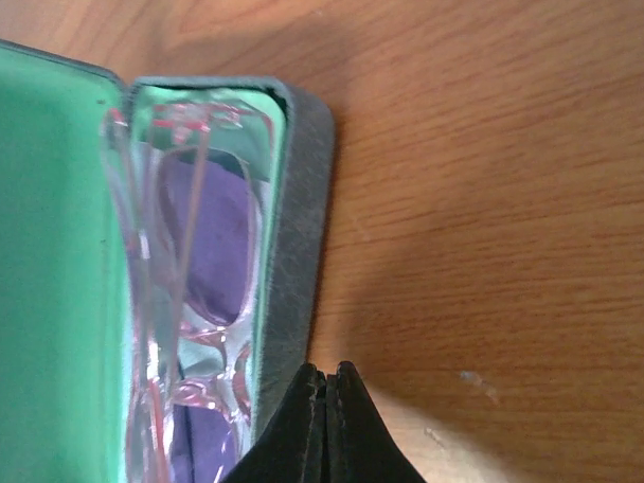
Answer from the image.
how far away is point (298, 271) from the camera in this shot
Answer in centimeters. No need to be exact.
I'd say 9 centimeters.
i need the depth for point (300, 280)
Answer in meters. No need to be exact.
0.10 meters.
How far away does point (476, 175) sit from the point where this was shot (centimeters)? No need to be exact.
Looks like 8 centimeters.
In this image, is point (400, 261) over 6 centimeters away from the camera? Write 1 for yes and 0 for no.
1
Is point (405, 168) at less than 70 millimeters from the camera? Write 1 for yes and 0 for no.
0
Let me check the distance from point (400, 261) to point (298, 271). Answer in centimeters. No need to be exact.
Somewhere around 2 centimeters.
